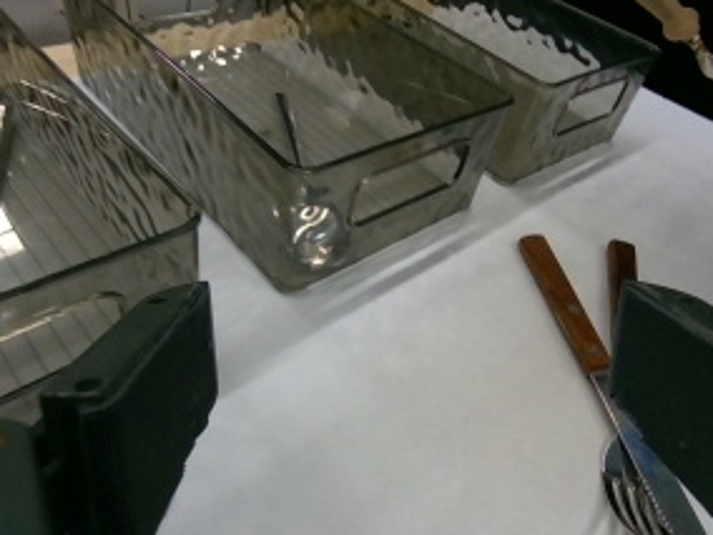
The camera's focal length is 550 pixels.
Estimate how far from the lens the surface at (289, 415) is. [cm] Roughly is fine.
23 cm
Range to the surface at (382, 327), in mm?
272 mm
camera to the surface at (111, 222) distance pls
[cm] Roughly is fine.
28 cm
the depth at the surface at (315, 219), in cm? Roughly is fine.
25 cm
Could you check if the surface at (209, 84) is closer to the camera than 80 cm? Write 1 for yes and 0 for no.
1
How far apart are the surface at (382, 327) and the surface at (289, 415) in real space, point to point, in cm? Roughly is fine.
7 cm
